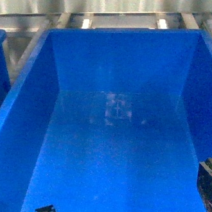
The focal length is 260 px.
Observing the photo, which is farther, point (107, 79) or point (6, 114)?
point (107, 79)

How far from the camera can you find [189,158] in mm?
545

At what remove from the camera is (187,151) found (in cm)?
55.8

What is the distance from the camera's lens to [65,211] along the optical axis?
0.436 meters

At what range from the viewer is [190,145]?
573mm

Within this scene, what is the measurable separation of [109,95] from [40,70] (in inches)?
8.66

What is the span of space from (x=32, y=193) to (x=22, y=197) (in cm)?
2.1

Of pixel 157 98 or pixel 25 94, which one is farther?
pixel 157 98

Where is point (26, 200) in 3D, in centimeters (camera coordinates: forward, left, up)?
(44.8, 14.5, -17.2)

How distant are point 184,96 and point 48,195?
414 mm

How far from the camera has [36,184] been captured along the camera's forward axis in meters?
0.476

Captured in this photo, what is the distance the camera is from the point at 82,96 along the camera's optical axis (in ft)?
2.280

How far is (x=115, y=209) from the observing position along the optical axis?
1.462 ft

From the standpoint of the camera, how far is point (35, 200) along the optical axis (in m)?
0.448

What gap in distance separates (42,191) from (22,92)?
7.45 inches

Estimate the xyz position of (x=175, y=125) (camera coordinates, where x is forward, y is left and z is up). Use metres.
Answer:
(0.620, -0.160, -0.044)

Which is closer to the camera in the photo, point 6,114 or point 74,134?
point 6,114

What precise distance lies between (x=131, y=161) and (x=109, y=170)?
0.053m

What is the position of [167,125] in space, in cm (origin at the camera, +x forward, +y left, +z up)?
(62.0, -14.1, -4.4)

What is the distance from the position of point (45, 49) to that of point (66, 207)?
1.157 ft

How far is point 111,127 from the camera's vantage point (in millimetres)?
609
